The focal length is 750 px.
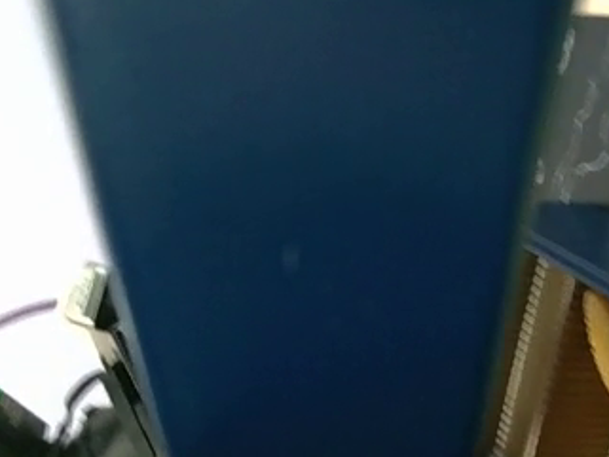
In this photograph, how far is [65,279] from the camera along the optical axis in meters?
0.742

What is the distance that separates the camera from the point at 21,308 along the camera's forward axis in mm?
740

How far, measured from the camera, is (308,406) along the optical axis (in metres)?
0.057

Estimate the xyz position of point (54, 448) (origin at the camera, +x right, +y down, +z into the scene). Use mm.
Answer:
(-157, 138, 458)

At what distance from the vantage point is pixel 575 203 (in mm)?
421

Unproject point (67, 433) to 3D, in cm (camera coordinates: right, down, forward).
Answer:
(-15.1, 13.1, 46.8)

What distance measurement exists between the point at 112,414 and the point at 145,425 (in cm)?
3.3

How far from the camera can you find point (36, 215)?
72.0 cm

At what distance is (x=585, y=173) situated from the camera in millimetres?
423

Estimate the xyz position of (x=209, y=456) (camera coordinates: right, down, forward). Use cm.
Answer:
(-0.8, 1.9, 5.9)

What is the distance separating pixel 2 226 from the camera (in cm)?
71.6

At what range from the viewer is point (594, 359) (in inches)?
13.17

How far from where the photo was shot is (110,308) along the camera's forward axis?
47.4 centimetres

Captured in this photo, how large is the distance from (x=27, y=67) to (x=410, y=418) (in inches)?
27.29
